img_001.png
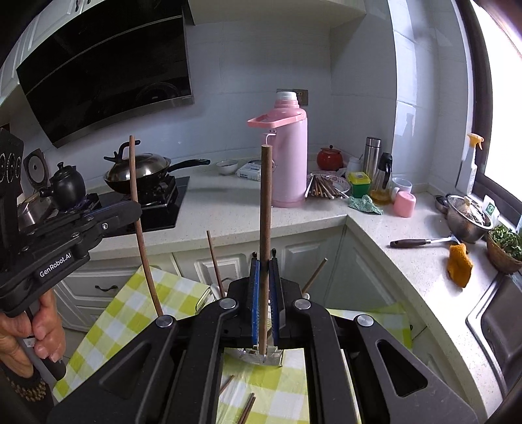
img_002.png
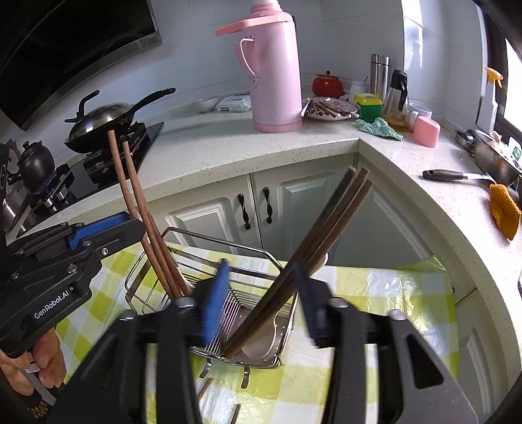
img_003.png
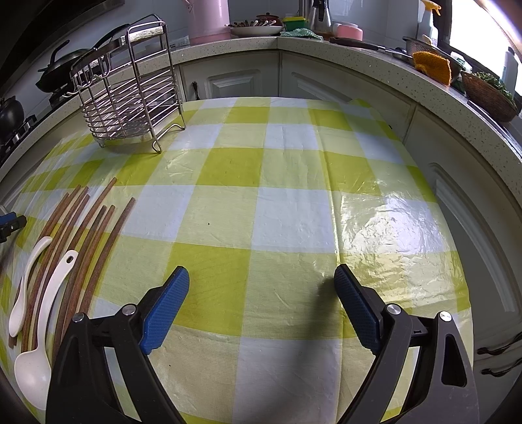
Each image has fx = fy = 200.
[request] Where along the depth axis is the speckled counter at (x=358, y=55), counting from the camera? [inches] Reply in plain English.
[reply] 8.9 inches or so.
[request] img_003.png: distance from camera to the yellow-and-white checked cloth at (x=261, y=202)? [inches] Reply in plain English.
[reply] I'd estimate 6.1 inches.
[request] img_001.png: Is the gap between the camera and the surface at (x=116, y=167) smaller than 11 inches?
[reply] no
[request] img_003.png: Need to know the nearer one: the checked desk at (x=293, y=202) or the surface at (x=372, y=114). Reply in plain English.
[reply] The checked desk at (x=293, y=202), by the look of it.
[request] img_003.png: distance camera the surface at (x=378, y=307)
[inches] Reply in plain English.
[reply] 2.8 inches or so.
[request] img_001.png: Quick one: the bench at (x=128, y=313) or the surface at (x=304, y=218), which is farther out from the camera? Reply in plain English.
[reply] The surface at (x=304, y=218), I'd say.
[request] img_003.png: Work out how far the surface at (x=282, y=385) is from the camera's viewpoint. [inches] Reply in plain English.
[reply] Looks like 3.1 inches.
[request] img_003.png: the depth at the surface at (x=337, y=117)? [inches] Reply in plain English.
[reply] About 9.9 inches.
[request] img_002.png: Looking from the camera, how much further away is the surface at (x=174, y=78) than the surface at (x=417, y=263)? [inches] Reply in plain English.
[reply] The gap is 14.9 inches.
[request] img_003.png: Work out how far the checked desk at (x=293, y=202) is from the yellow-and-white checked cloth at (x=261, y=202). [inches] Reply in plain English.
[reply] 1.0 inches
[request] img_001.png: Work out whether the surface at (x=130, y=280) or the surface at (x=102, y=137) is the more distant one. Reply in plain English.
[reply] It would be the surface at (x=102, y=137).
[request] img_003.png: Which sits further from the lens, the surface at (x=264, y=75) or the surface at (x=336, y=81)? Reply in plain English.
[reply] The surface at (x=264, y=75) lies farther out.
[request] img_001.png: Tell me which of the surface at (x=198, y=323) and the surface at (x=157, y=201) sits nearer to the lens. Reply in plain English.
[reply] the surface at (x=198, y=323)
